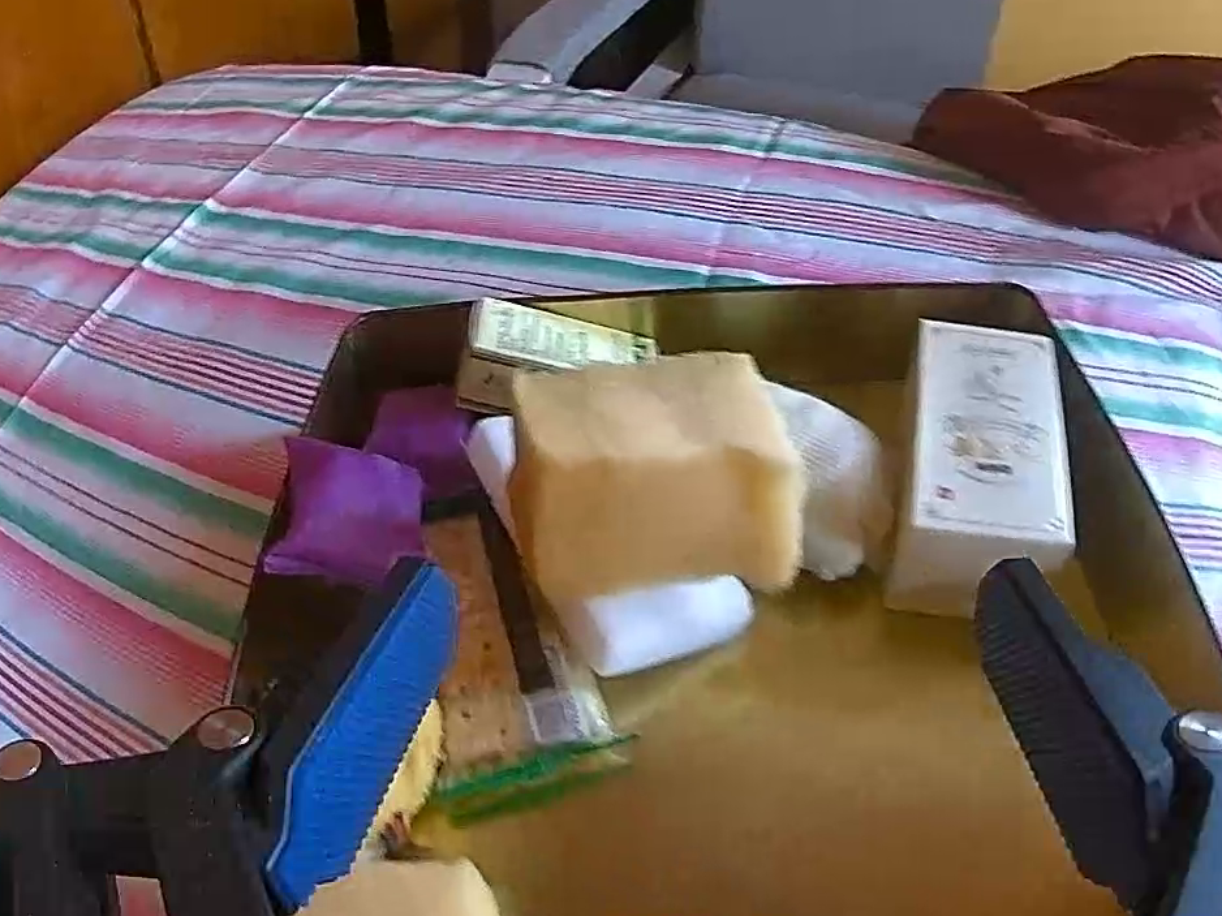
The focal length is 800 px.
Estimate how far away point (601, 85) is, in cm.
109.1
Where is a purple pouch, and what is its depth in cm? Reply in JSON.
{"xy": [351, 500], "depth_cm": 22.2}
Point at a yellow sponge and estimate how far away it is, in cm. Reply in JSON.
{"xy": [654, 471], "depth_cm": 19.4}
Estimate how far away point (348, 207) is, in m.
0.434
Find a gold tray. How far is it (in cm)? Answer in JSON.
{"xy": [821, 906], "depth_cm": 19.1}
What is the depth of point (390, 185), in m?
0.450
